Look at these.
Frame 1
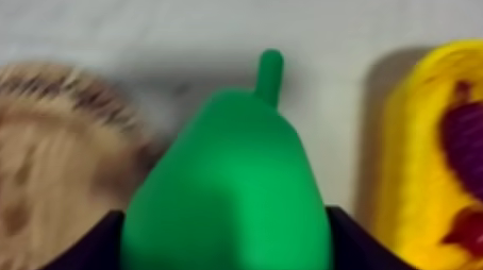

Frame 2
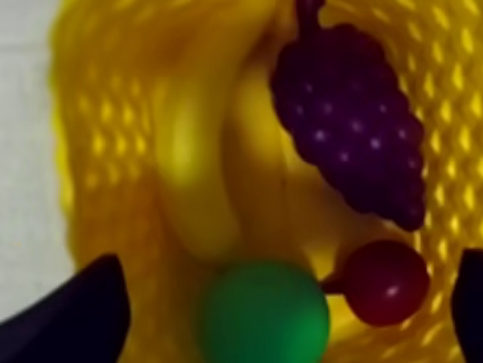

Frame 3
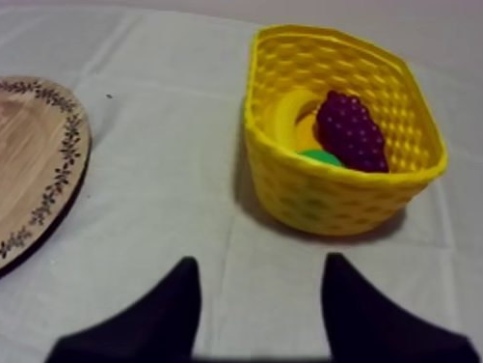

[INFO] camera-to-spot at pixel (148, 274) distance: 0.297 meters
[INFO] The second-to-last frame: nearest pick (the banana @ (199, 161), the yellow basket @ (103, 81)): The yellow basket
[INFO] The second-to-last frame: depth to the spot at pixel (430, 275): 0.247 meters
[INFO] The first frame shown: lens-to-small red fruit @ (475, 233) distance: 0.343 meters
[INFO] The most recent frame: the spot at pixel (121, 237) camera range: 0.315 meters
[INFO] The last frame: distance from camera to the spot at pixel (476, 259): 0.339 meters
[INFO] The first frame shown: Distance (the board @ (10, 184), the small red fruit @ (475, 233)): 0.444 meters
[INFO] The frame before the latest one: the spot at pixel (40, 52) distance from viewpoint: 0.266 meters
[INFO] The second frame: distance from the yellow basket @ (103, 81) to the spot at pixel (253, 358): 0.130 meters
